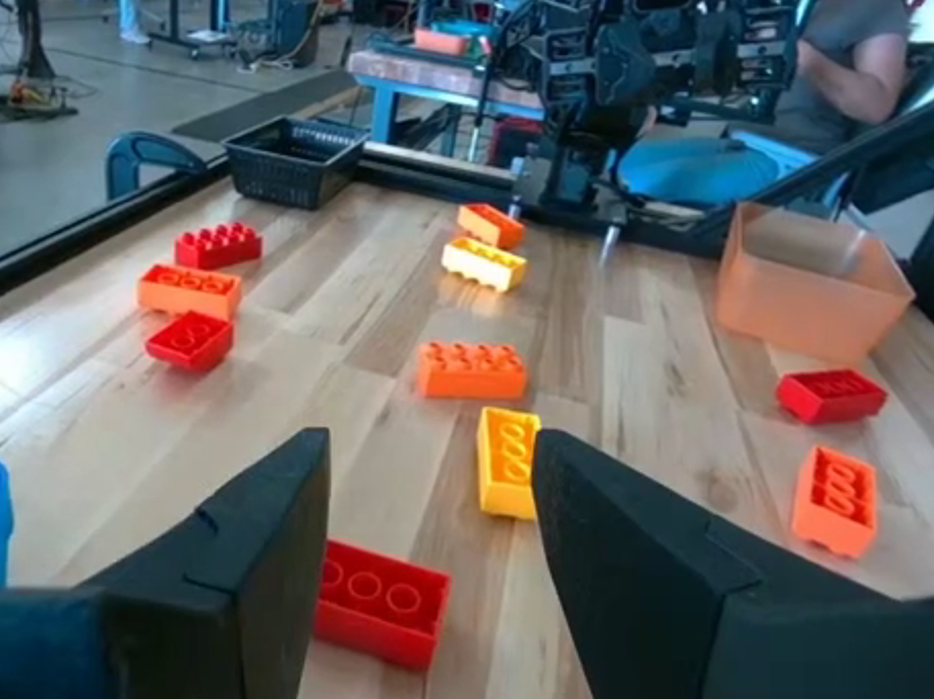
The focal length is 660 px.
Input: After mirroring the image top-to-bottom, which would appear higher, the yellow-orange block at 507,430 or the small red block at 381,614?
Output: The small red block
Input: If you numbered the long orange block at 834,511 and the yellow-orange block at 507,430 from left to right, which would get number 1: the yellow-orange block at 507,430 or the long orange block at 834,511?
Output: The yellow-orange block
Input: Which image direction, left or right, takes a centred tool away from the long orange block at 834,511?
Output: Left
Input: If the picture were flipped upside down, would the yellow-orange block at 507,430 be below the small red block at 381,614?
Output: Yes
